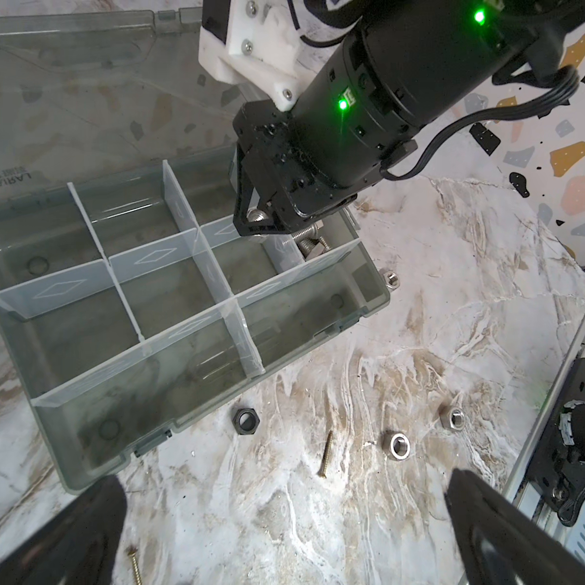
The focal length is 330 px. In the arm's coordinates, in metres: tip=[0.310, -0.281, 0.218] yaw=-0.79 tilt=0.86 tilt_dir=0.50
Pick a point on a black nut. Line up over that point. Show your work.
Black nut: at (243, 419)
Spot straight below the gripper: (207, 458)
Offset right in the image ≈ 0.030 m
Offset up in the image ≈ 0.030 m
Image right, in the arm's axes = (cos(yaw), sin(yaw)) = (cos(-0.79), sin(-0.79)) = (0.704, -0.710)
Image up, in the arm's axes = (-sin(yaw), cos(yaw)) = (0.710, 0.704)
Move = offset right × image right + offset up × image up = 0.030 × (0.704, -0.710) + 0.030 × (0.710, 0.704) = (0.042, 0.000) m
Goal = tip + move = (0.310, -0.281) + (0.042, 0.000) = (0.352, -0.281) m
Length of the move = √(0.042² + 0.000²) = 0.042 m
Lined up before moving (within 0.02 m)? 0.042 ≥ 0.02, so no
